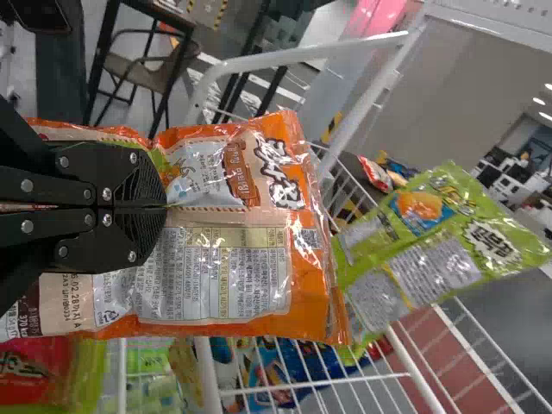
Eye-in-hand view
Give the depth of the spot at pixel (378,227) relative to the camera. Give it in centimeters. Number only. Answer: 39.8
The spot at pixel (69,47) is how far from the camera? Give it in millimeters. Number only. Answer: 1531
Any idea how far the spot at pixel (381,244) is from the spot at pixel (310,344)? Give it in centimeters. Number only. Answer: 15.5
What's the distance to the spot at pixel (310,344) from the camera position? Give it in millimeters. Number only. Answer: 419
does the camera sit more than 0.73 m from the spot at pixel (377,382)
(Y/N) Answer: N
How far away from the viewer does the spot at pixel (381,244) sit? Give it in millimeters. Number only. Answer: 381
